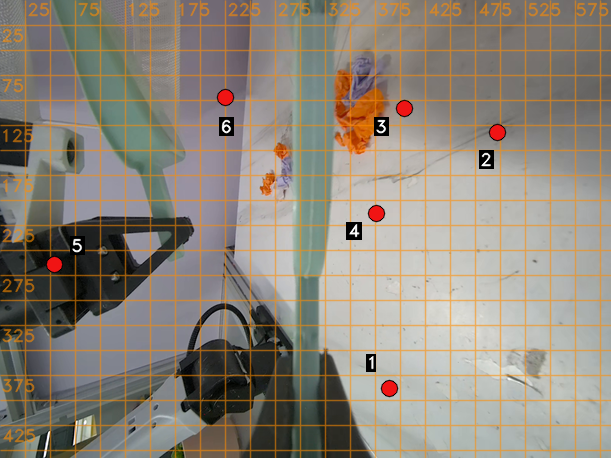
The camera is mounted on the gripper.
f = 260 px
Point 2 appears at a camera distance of 172 mm.
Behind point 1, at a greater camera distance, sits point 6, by 261 mm.
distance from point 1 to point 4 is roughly 164 mm
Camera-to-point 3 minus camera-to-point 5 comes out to 54 mm.
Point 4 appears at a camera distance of 259 mm.
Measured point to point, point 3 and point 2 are 78 mm apart.
